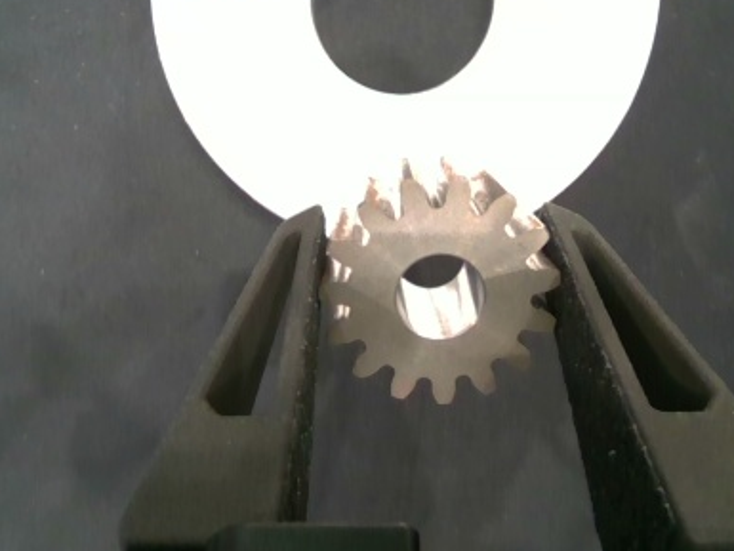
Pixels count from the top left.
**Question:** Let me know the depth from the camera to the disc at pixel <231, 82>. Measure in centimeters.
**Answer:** Looks like 17.0 centimetres.

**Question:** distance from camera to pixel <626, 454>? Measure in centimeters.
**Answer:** About 7.8 centimetres.

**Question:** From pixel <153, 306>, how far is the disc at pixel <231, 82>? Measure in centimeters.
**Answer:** About 7.4 centimetres.

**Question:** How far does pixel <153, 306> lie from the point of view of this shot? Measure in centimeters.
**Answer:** Somewhere near 19.6 centimetres.

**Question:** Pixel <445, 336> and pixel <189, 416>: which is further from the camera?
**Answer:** It's pixel <445, 336>.

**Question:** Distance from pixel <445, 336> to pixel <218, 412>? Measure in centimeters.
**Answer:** Around 4.3 centimetres, point to point.

